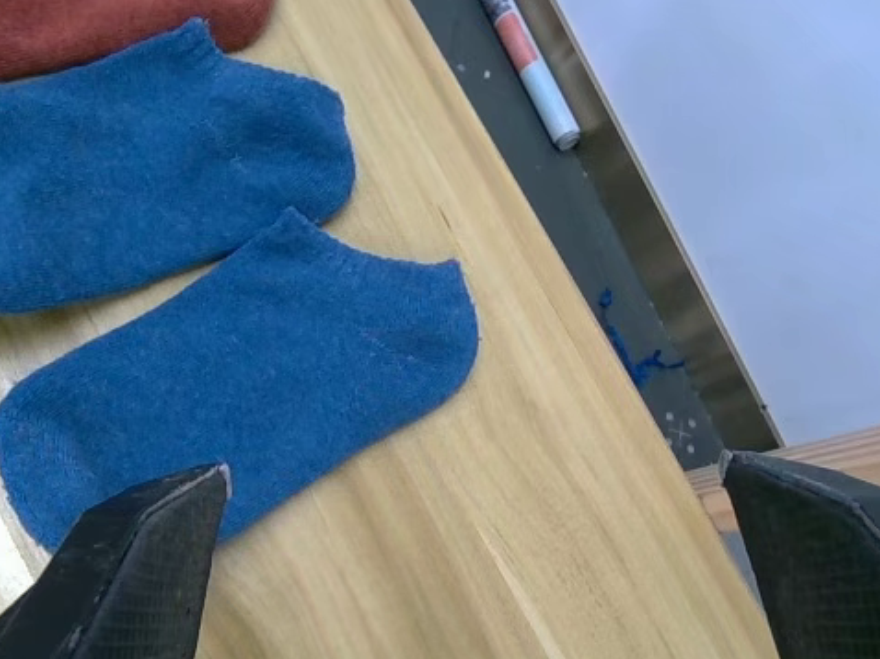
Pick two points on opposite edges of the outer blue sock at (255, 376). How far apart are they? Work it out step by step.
True size ~ 16.8 cm
Endpoints: (25, 523), (432, 265)
Apparent size = sqrt((432 - 25)**2 + (523 - 265)**2) = 482 px
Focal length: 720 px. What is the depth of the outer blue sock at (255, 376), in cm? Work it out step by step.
Distance = focal length * true size / apparent size = 720 * 16.8 / 482 = 25.1 cm
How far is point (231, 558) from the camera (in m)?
0.230
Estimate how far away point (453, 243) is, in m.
0.299
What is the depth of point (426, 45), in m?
0.336
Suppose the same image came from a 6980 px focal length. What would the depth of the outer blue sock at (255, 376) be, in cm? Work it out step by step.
Distance = focal length * true size / apparent size = 6980 * 16.8 / 482 = 243.3 cm
